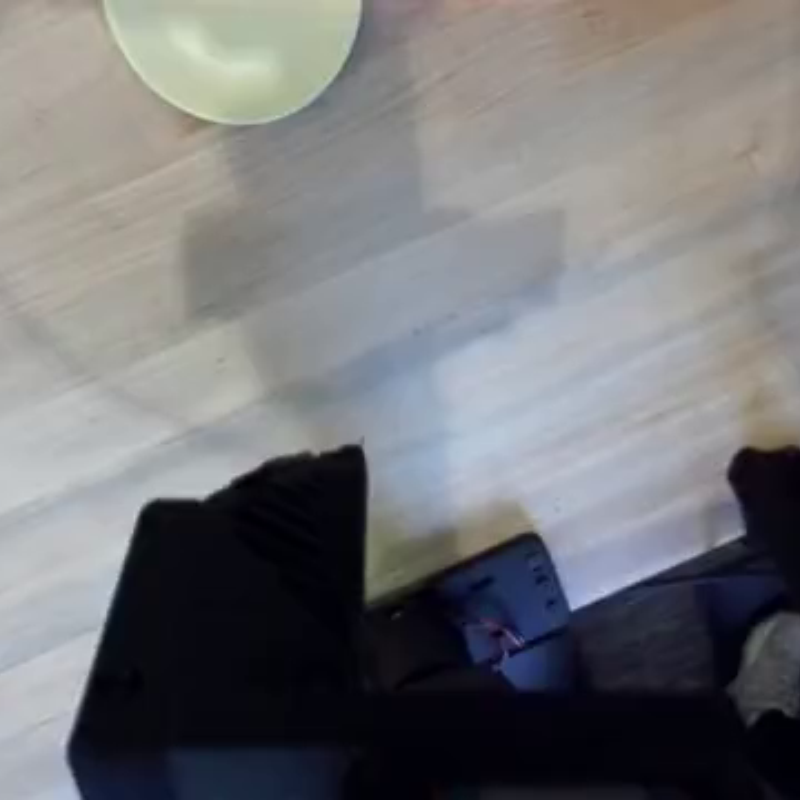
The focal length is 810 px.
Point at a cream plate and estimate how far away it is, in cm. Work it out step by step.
Position in the image: (234, 52)
Edges: (127, 63), (345, 63)
Apparent span = 345 − 127 = 218 px
Actual span ≈ 10.0 cm
Distance = focal length × actual span ÷ apparent span = 810 × 10.0 ÷ 218 = 37.2 cm
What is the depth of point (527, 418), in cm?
47.3
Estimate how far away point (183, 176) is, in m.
0.40
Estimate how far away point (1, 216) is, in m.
0.39
